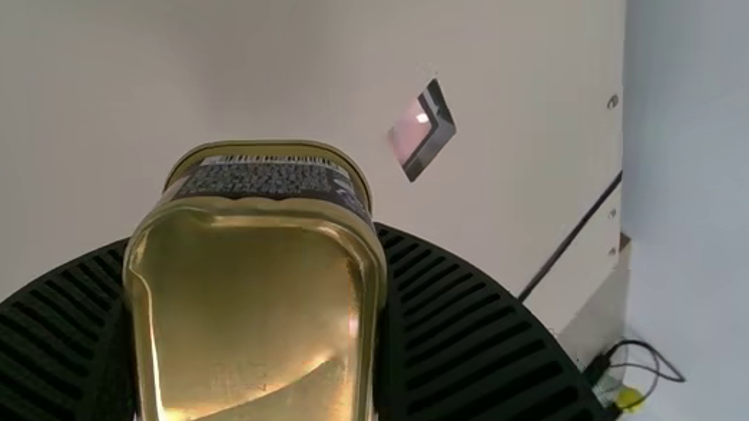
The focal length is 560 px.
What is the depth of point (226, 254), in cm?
10.0
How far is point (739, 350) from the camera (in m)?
0.857
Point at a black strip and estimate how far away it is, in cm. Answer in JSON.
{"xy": [570, 238], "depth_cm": 70.1}
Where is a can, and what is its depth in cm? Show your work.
Location: (255, 261)
Edges: (136, 363), (371, 363)
Span in pixels = 371 - 136 = 235 px
Physical span ~ 4.4 cm
Depth = focal length * physical span / span in pixels = 560 * 4.4 / 235 = 10.5 cm
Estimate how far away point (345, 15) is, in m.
0.281
